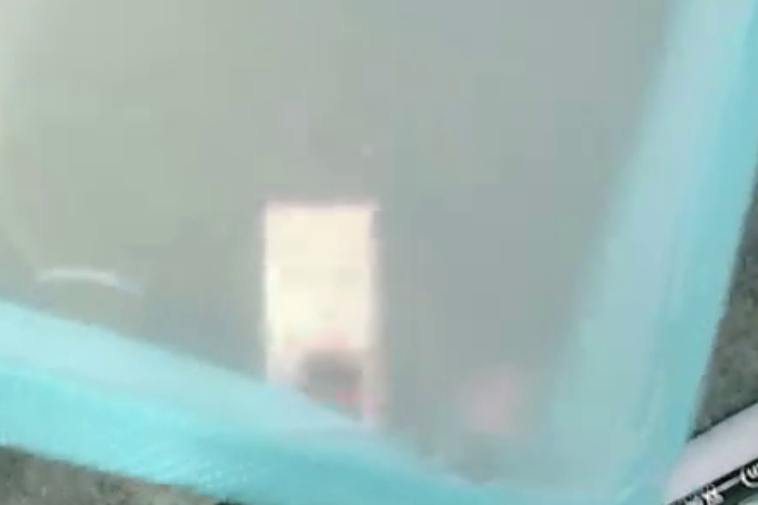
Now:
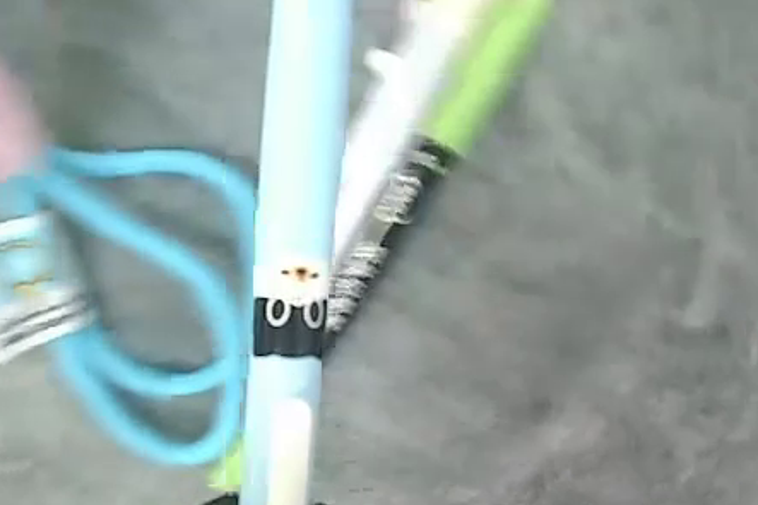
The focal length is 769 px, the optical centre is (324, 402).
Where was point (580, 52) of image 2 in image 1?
out of view
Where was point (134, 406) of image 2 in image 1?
out of view
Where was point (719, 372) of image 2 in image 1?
out of view
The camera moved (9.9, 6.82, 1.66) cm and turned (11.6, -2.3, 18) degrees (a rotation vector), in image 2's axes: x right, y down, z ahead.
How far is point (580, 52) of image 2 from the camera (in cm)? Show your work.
In image 1: out of view, so can't triangulate
Depth by eye ≈ 19.7 cm
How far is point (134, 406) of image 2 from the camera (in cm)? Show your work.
In image 1: out of view, so can't triangulate
Depth by eye ≈ 20.4 cm
